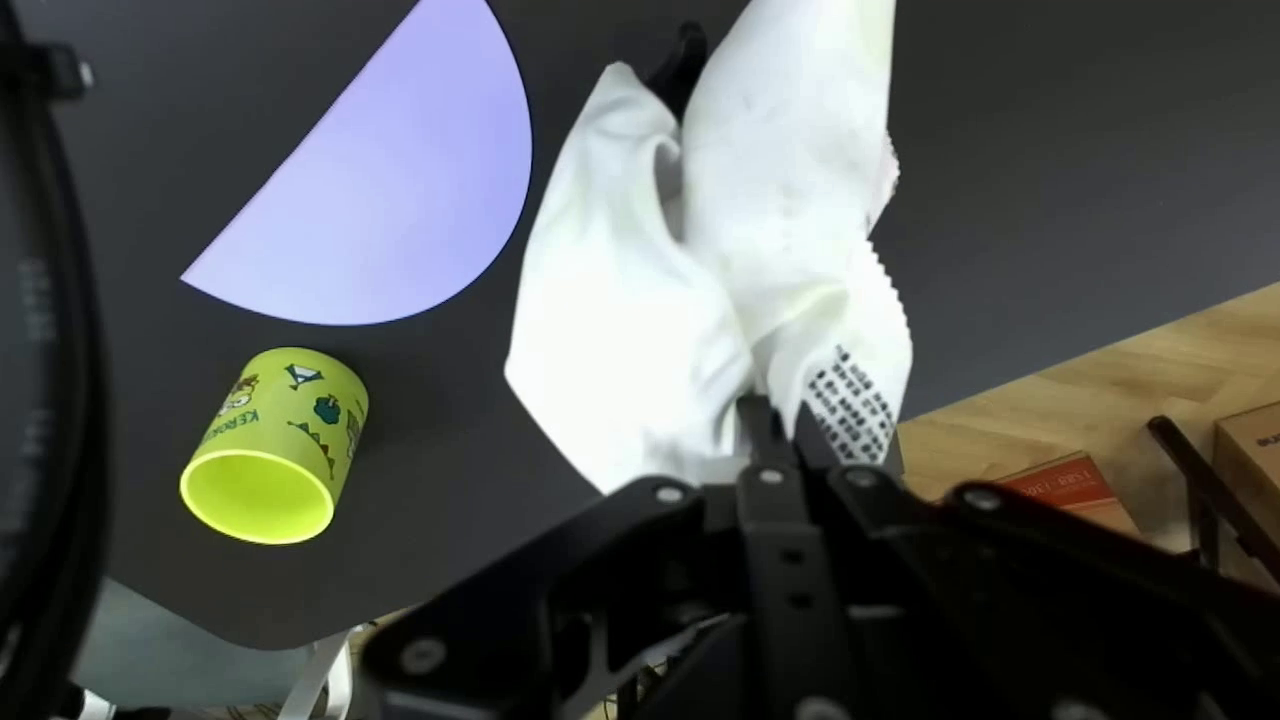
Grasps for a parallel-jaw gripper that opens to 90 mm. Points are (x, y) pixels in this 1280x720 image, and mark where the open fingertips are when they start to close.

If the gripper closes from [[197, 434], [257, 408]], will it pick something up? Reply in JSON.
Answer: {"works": false, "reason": "too_narrow"}

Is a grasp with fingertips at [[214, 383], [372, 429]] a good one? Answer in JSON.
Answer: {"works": false, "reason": "slips"}

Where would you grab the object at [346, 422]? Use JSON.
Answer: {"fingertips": [[207, 414], [359, 462]]}

